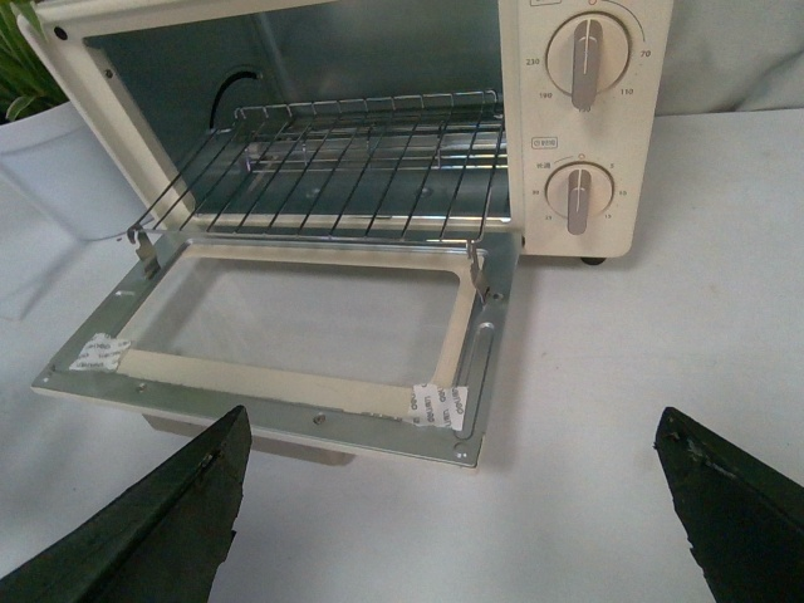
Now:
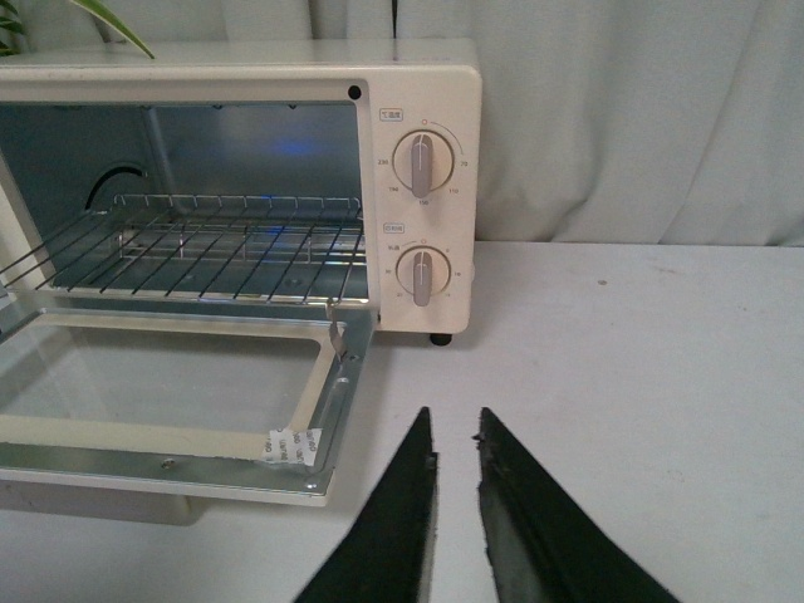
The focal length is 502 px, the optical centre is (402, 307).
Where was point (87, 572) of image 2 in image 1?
[262, 500]
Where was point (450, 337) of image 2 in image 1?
[605, 258]
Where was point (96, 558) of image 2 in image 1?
[268, 488]
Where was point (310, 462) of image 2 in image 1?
[459, 427]
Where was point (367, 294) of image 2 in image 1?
[509, 212]
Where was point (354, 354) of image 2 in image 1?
[498, 292]
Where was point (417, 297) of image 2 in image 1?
[572, 224]
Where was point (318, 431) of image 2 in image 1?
[464, 390]
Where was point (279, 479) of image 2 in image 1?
[427, 444]
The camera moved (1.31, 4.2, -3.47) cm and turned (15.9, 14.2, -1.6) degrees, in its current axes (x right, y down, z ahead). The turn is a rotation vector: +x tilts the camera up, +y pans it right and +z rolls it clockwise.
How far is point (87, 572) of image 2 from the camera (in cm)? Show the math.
Match in image 1: (262, 500)
Lens distortion: small
With the camera's turn undone = (262, 500) rotated by (-15.9, -14.2, 1.6) degrees = (63, 717)
Shift in y = 717 − 572 = 145 px
Pixels from centre = 717 − 307 = 410 px
Depth = (focal length × move down − pixels from centre × move ahead) ÷ shift = (502 × 4.2 − 410 × (-3.47)) ÷ 145 = (2108.4 − (-1422.7)) ÷ 145 = 3531.1 ÷ 145 = 24.4 cm
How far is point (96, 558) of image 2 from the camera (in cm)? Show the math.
Match in image 1: (268, 488)
Lens distortion: small
With the camera's turn undone = (268, 488) rotated by (-15.9, -14.2, 1.6) degrees = (74, 697)
Shift in y = 697 − 558 = 139 px
Pixels from centre = 697 − 307 = 390 px
Depth = (focal length × move down − pixels from centre × move ahead) ÷ shift = (502 × 4.2 − 390 × (-3.47)) ÷ 139 = (2108.4 − (-1353.3)) ÷ 139 = 3461.7 ÷ 139 = 24.9 cm
